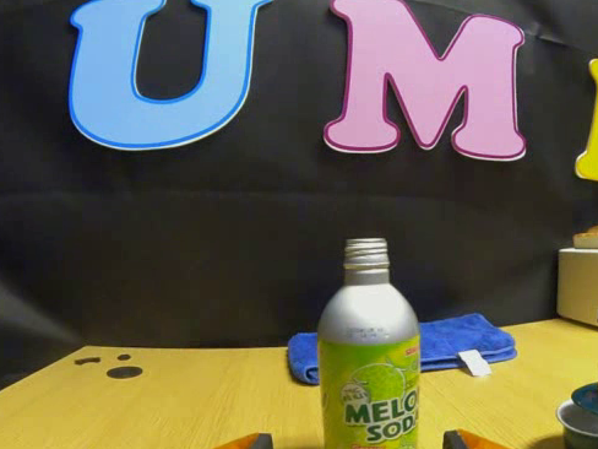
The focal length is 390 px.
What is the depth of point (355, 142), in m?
0.548
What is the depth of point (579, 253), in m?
0.684
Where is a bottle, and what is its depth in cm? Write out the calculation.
Position in the image: (370, 334)
Endpoints: (319, 373), (419, 368)
Apparent size = √((419 - 319)² + (373 - 368)²) = 100 px
Actual size ≈ 5.7 cm
Depth = focal length · actual size / apparent size = 390 · 5.7 / 100 = 22.2 cm
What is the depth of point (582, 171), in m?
0.661
